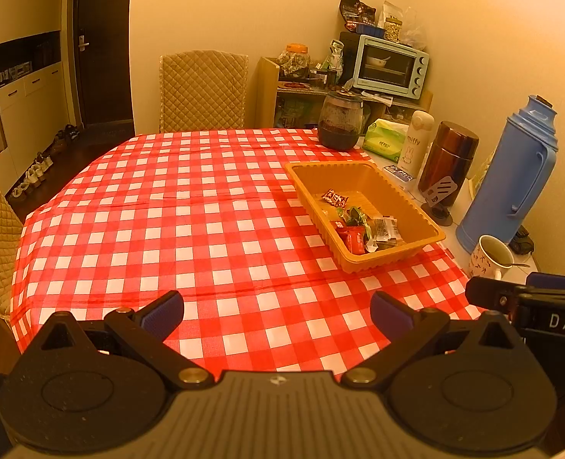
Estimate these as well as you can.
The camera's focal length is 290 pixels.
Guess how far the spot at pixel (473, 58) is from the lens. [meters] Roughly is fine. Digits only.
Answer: 0.94
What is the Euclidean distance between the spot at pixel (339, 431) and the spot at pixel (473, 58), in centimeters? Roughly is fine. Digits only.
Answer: 152
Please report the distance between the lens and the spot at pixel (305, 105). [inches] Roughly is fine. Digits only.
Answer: 63
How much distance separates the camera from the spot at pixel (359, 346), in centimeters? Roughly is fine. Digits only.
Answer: 34
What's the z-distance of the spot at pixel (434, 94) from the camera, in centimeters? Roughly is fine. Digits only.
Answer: 129
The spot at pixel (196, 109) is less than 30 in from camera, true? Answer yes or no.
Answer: No
